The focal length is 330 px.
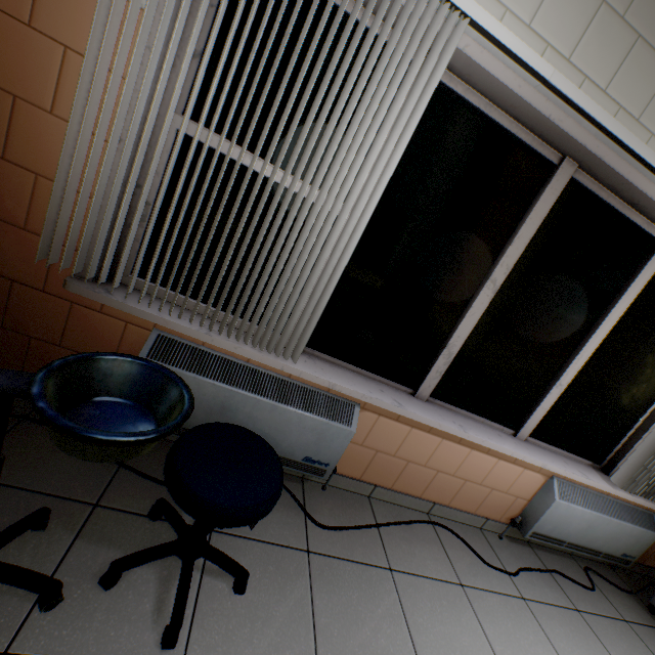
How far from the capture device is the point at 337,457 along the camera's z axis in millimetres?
1934

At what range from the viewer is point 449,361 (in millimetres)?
2137

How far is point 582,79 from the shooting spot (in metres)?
1.54

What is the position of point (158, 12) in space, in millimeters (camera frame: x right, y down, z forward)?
(-642, -1193, 1241)

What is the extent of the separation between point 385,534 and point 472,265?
1722mm

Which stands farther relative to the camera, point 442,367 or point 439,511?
point 439,511

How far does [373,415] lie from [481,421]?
0.91m

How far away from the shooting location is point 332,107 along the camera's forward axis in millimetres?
1597

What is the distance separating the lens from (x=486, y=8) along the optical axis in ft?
4.57

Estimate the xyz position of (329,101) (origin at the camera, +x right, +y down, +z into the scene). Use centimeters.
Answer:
(1, -91, 133)

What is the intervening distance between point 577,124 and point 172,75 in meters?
1.89

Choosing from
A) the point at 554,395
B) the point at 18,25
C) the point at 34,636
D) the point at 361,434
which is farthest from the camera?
the point at 554,395

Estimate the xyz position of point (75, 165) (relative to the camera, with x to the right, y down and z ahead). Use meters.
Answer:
(-1.02, -0.65, 1.32)

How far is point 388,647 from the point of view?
1.43m

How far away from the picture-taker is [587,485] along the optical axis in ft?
8.32

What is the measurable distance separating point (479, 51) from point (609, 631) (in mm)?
3492

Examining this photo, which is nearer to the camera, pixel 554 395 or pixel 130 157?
pixel 130 157

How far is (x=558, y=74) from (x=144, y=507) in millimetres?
2633

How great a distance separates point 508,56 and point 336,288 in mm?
1280

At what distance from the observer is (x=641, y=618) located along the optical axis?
244 centimetres

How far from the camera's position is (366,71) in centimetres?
131

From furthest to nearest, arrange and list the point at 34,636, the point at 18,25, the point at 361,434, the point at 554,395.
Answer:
1. the point at 554,395
2. the point at 361,434
3. the point at 18,25
4. the point at 34,636

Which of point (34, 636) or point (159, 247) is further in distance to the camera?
point (159, 247)
